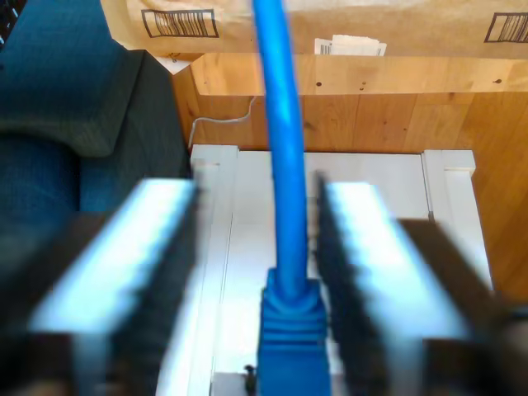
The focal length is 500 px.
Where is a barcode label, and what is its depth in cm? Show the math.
Location: (187, 22)
Endpoints: (143, 23), (215, 23)
Size in the image = 215 − 143 = 72 px
Physical size ≈ 7.8 cm
Distance from the camera = focal length × physical size / size in the image = 500 × 7.8 / 72 = 54.2 cm
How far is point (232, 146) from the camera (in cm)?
204.2
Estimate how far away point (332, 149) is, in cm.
204.6
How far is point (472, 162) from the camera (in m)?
2.02
